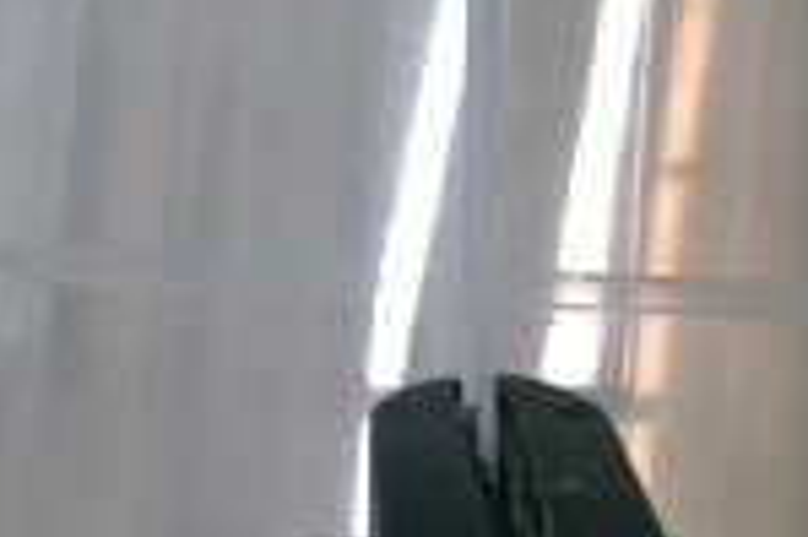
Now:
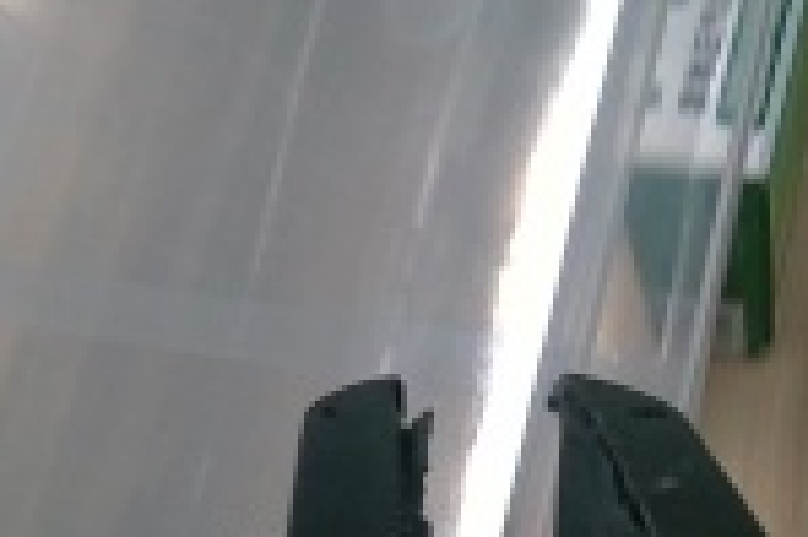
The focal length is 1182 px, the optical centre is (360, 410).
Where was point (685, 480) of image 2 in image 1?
on the gripper
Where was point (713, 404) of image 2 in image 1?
out of view
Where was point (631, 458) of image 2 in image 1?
on the gripper
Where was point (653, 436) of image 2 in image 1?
on the gripper
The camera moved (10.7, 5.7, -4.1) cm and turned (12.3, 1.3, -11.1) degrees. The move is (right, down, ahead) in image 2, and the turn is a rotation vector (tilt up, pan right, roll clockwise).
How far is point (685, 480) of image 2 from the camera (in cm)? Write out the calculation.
Same point in image 1: it moves with the camera, so can't triangulate
Estimated depth ~ 8.9 cm
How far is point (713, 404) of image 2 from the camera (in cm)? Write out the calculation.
Same point in image 1: out of view, so can't triangulate
Estimated depth ~ 28.3 cm
